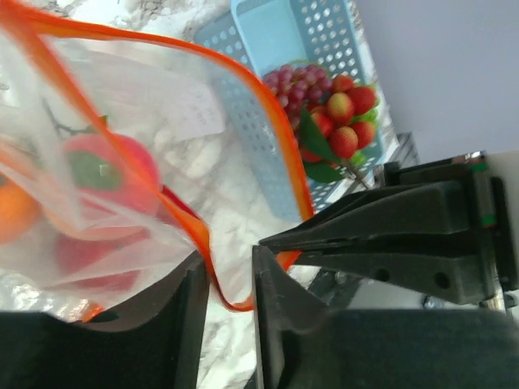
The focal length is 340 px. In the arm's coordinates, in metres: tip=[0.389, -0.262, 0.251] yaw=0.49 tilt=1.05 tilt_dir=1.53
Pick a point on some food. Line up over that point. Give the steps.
Food: pixel (343, 139)
Spot straight below the gripper: (89, 227)
Error right in the image ~ 0.285 m
Error up in the image ~ 0.101 m
Image right, in the arm's axes = (cos(yaw), sin(yaw)) = (cos(0.49), sin(0.49)) = (0.882, 0.471)
Image up, in the arm's axes = (-sin(yaw), cos(yaw)) = (-0.471, 0.882)
Move = error right * image right + error up * image up = 0.285 * (0.882, 0.471) + 0.101 * (-0.471, 0.882) = (0.204, 0.223) m
Goal = tip + move = (0.389, -0.262) + (0.204, 0.223) = (0.593, -0.039) m
Distance to move = sqrt(0.204**2 + 0.223**2) = 0.302 m
Lined up already (within 0.02 m)? 0.302 >= 0.02, so no
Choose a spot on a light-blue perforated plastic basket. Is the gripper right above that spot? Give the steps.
Light-blue perforated plastic basket: pixel (265, 34)
Spot straight below the gripper: (89, 227)
Error right in the image ~ 0.238 m
Error up in the image ~ 0.251 m
Image right, in the arm's axes = (cos(yaw), sin(yaw)) = (cos(0.49), sin(0.49)) = (0.882, 0.471)
Image up, in the arm's axes = (-sin(yaw), cos(yaw)) = (-0.471, 0.882)
Move = error right * image right + error up * image up = 0.238 * (0.882, 0.471) + 0.251 * (-0.471, 0.882) = (0.092, 0.333) m
Goal = tip + move = (0.389, -0.262) + (0.092, 0.333) = (0.481, 0.071) m
Distance to move = sqrt(0.092**2 + 0.333**2) = 0.345 m
Lined up (within 0.02 m)? 0.345 >= 0.02, so no
